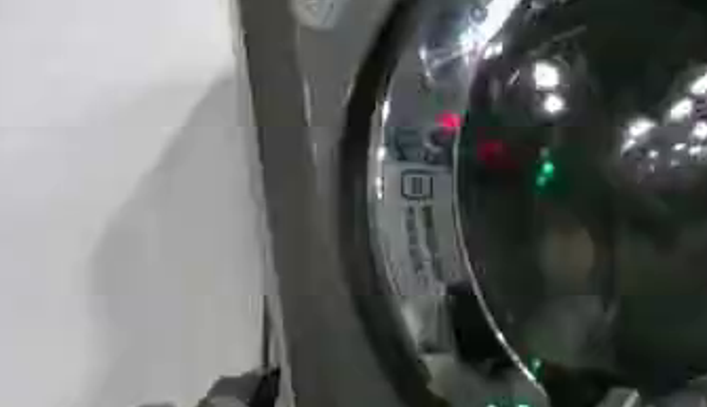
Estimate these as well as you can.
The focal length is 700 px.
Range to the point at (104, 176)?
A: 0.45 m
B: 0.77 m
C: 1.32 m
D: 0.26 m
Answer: C
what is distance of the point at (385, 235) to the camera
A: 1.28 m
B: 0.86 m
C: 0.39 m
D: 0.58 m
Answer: D
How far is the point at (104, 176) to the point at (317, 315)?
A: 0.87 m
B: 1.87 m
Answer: A
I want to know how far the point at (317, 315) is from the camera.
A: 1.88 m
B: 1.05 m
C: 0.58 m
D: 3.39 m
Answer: C
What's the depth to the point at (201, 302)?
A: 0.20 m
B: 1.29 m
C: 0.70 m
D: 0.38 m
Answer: B
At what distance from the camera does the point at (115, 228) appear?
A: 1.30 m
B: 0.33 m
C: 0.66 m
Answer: A
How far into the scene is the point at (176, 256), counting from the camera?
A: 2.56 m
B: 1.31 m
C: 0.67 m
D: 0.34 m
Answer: B
